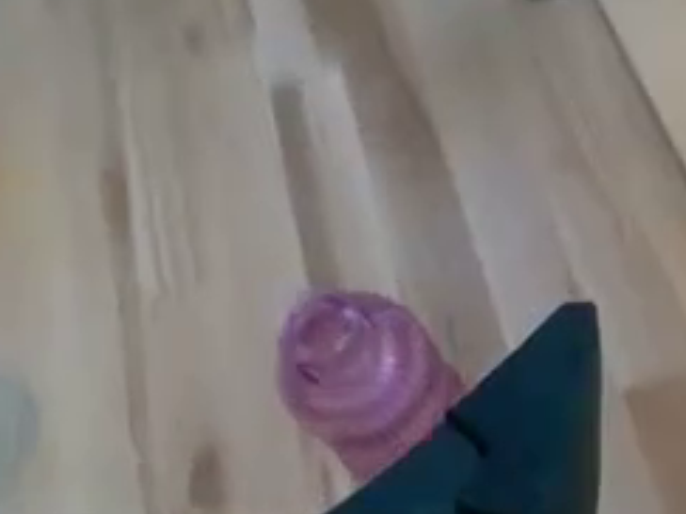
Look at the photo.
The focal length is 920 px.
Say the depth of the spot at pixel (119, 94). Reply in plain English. The camera is 60.1cm from the spot at pixel (119, 94).
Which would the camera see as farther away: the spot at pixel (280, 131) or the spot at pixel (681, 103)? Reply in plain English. The spot at pixel (280, 131) is further away.
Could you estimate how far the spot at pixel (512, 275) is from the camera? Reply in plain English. Roughly 46.8cm.
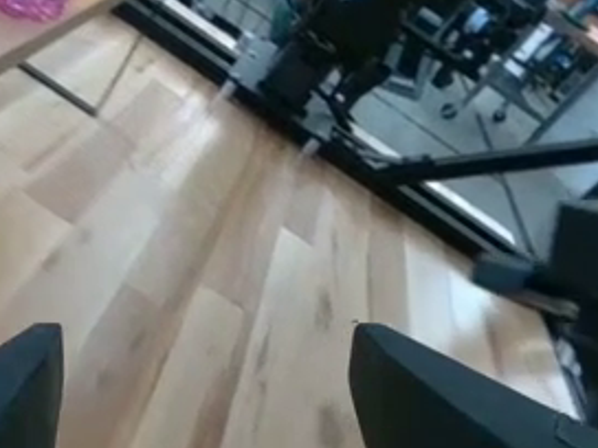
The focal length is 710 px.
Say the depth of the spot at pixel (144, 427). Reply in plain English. The camera is 33.7cm from the spot at pixel (144, 427).
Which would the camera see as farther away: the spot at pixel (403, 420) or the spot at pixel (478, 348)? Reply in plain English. The spot at pixel (478, 348) is further away.
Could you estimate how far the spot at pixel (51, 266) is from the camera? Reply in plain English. Roughly 38.0cm.
